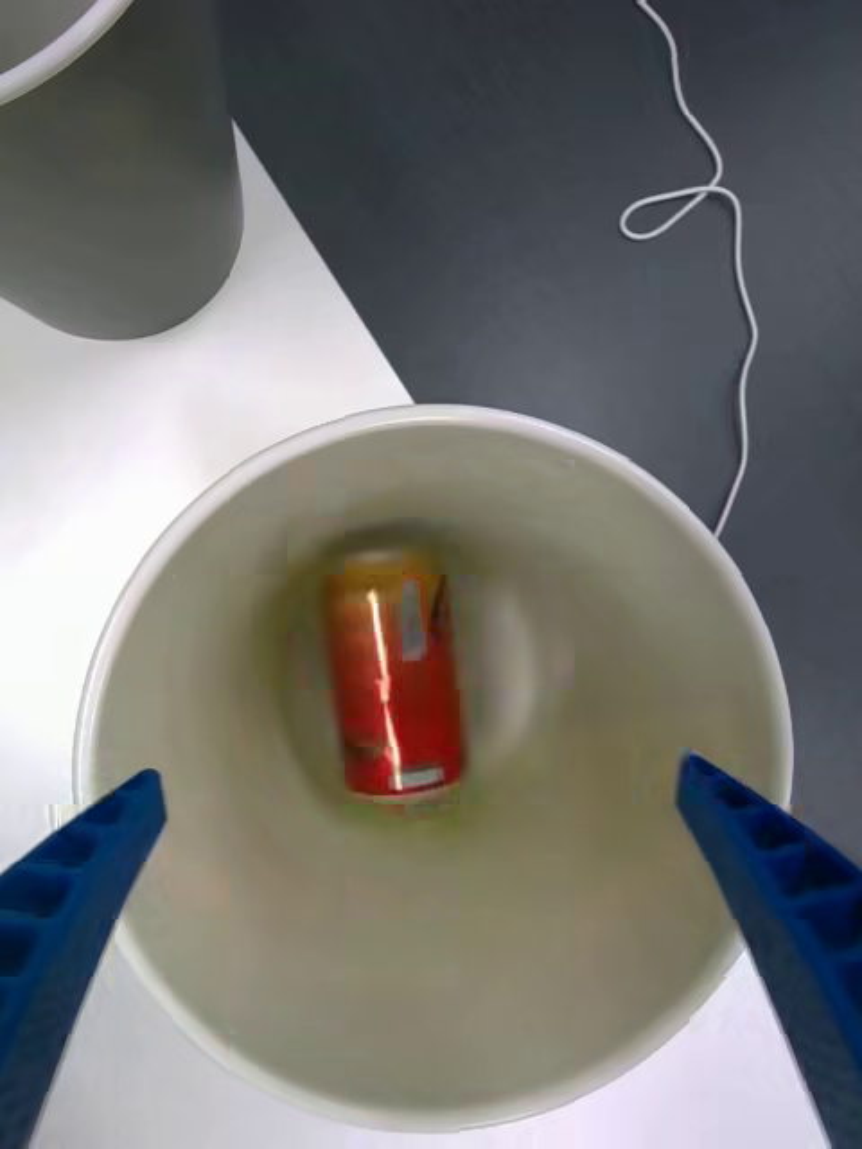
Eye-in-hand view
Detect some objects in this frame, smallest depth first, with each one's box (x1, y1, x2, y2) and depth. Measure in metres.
1. white bucket: [75, 406, 792, 1131], 0.260 m
2. gray bin: [0, 0, 242, 339], 0.295 m
3. red soda can: [325, 548, 463, 803], 0.333 m

